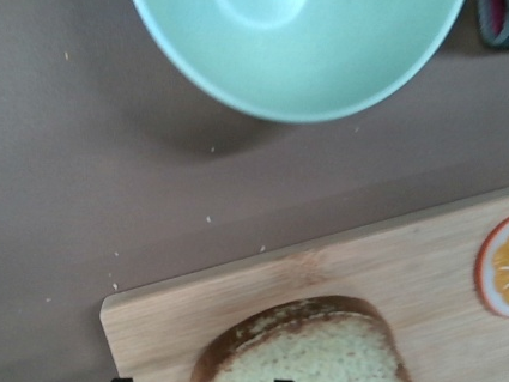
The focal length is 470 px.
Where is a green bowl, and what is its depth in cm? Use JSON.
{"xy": [290, 34], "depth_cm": 19.2}
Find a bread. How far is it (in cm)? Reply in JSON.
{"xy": [325, 343], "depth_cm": 21.7}
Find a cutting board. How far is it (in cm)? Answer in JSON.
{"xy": [488, 371], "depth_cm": 25.8}
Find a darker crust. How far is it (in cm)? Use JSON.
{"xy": [288, 317], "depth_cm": 21.4}
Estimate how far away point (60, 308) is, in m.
0.22
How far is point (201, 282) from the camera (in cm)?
21.6
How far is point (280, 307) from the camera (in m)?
0.22
